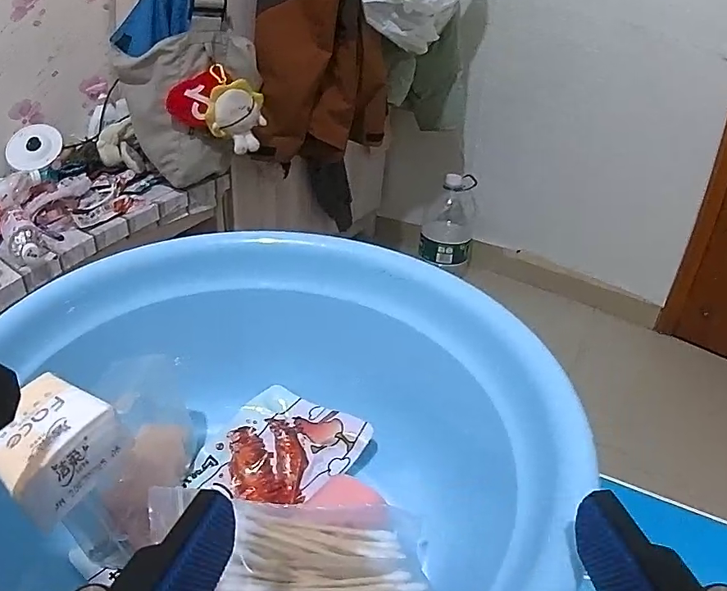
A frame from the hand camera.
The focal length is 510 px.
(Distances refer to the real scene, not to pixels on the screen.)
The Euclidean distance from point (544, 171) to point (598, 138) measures 0.20 m.
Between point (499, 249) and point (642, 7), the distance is 0.88 m.
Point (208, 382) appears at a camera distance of 0.27 m.
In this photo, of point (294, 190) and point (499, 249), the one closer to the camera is point (294, 190).
